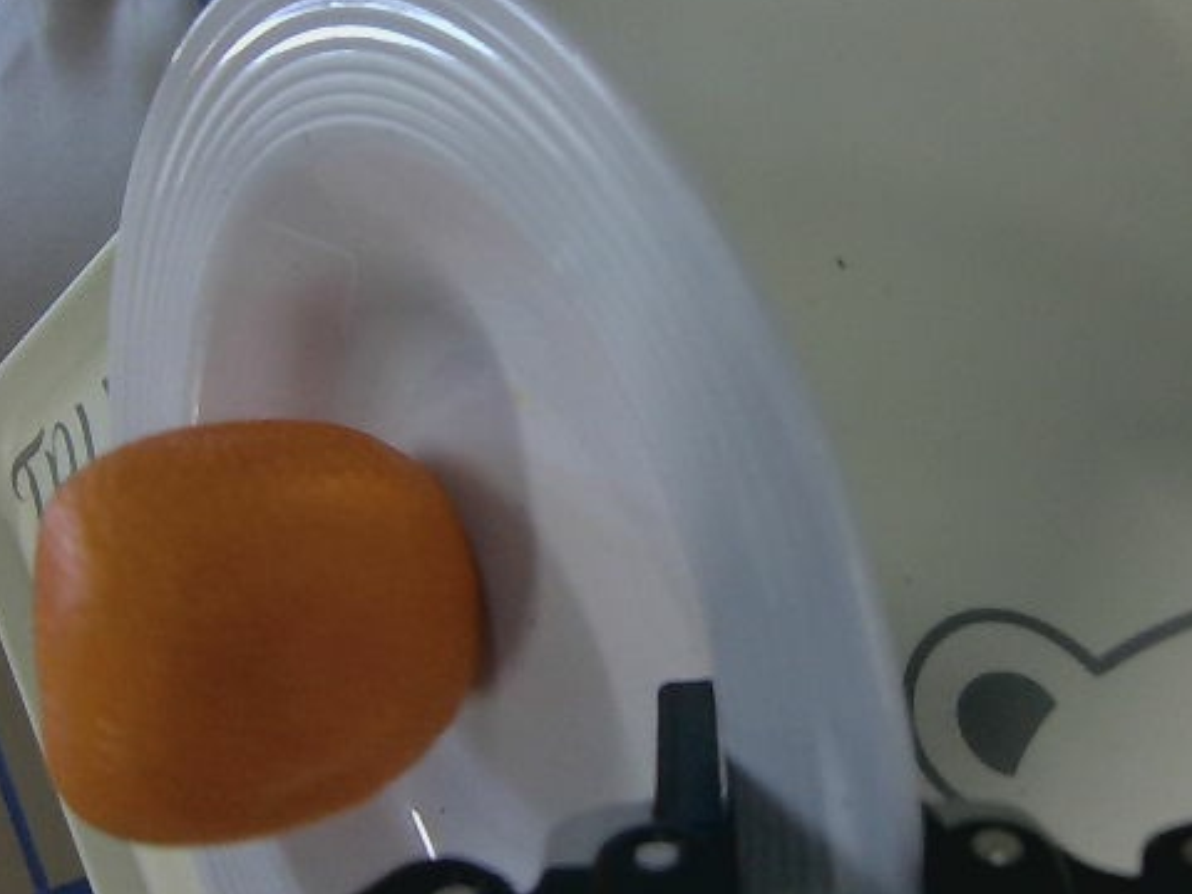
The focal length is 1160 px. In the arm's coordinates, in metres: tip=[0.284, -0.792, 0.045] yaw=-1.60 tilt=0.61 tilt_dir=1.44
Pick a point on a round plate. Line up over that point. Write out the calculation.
Round plate: at (406, 229)
Going straight down, the gripper lands at: (874, 673)
Offset right in the image ≈ -0.072 m
Offset up in the image ≈ 0.077 m
Image right, in the arm's axes = (cos(yaw), sin(yaw)) = (cos(-1.60), sin(-1.60)) = (-0.029, -1.000)
Image up, in the arm's axes = (-sin(yaw), cos(yaw)) = (1.000, -0.029)
Move = offset right × image right + offset up × image up = -0.072 × (-0.029, -1.000) + 0.077 × (1.000, -0.029) = (0.079, 0.070) m
Target = tip + move = (0.284, -0.792) + (0.079, 0.070) = (0.363, -0.722) m
Distance to move = √(0.079² + 0.070²) = 0.106 m
Lined up to begin with (within 0.02 m)? 0.106 ≥ 0.02, so no
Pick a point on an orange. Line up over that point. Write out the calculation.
Orange: at (257, 594)
Going straight down, the gripper lands at: (874, 673)
Offset right in the image ≈ -0.081 m
Offset up in the image ≈ 0.017 m
Image right, in the arm's axes = (cos(yaw), sin(yaw)) = (cos(-1.60), sin(-1.60)) = (-0.029, -1.000)
Image up, in the arm's axes = (-sin(yaw), cos(yaw)) = (1.000, -0.029)
Move = offset right × image right + offset up × image up = -0.081 × (-0.029, -1.000) + 0.017 × (1.000, -0.029) = (0.019, 0.081) m
Target = tip + move = (0.284, -0.792) + (0.019, 0.081) = (0.303, -0.711) m
Distance to move = √(0.019² + 0.081²) = 0.083 m
Lined up to begin with (within 0.02 m)? 0.083 ≥ 0.02, so no
